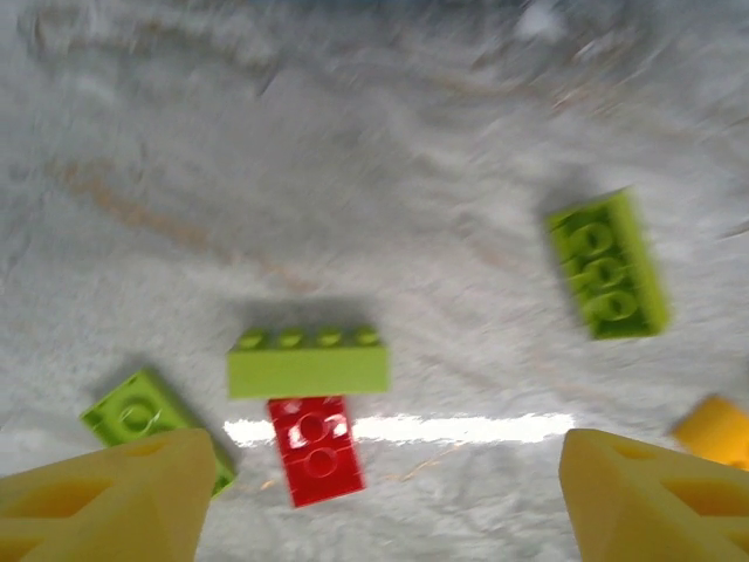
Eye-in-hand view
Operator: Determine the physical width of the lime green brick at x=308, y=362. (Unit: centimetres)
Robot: 2.7 cm
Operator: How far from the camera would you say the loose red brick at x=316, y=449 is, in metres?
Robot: 0.194 m
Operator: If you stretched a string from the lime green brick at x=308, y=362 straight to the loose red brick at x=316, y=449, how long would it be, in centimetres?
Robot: 4.1 cm
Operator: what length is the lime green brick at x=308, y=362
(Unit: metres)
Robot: 0.063 m
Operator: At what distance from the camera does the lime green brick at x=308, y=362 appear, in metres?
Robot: 0.181 m
